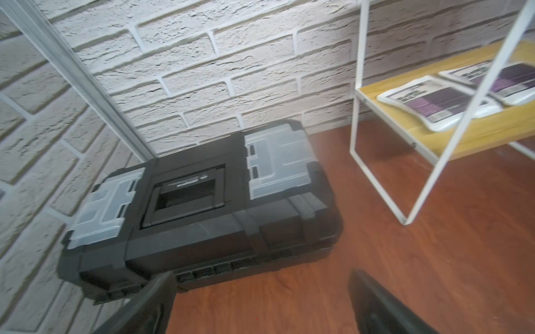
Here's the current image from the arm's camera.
Query: right shift needed to reach the black toolbox @ [225, 210]?
1: No
2: Yes
Result: 1
Query: How far forward of the tool tip is the black toolbox @ [225, 210], along the tool axis?
1: 26.7 centimetres
2: 13.2 centimetres
Result: 2
